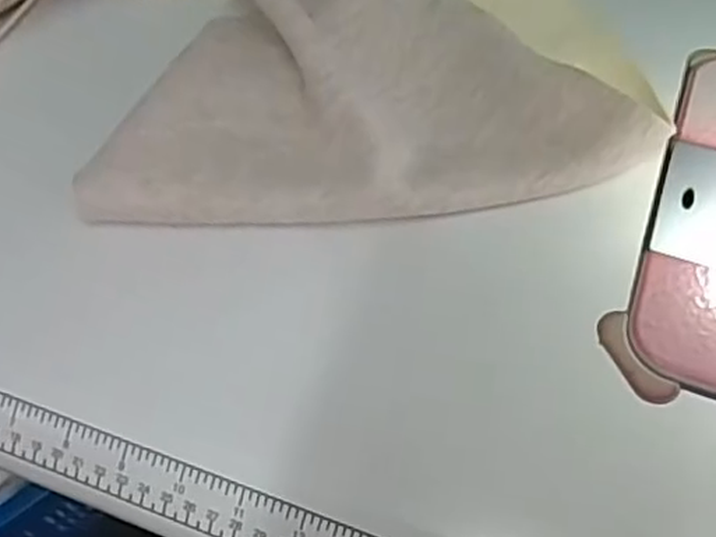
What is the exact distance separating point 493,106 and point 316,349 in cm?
14.2

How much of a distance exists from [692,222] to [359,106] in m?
0.154

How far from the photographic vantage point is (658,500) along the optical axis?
0.954 feet

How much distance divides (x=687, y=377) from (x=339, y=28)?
0.222 meters

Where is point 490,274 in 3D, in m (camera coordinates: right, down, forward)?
(0.055, 0.002, 0.328)

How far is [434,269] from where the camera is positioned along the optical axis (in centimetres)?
32.7

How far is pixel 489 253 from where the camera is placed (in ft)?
1.091

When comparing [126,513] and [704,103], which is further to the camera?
[704,103]

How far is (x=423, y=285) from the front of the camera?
32.4 cm

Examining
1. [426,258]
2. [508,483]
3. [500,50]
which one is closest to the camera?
[508,483]

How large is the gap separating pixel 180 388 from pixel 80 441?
0.043 metres

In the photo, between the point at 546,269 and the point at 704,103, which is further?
the point at 704,103

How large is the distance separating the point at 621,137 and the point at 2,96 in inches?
11.76

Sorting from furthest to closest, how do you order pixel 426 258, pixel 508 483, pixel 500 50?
pixel 500 50
pixel 426 258
pixel 508 483

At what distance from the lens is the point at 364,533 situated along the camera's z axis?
0.287 metres

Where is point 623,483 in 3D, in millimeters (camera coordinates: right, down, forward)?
(99, 81, 294)

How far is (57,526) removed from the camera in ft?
2.642

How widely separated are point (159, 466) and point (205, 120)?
0.153 metres

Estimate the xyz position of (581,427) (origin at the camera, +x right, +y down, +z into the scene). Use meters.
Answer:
(0.087, 0.062, 0.305)

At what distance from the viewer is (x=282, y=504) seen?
0.295 m

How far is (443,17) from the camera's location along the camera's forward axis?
383 millimetres

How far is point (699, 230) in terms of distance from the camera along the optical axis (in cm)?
34.2
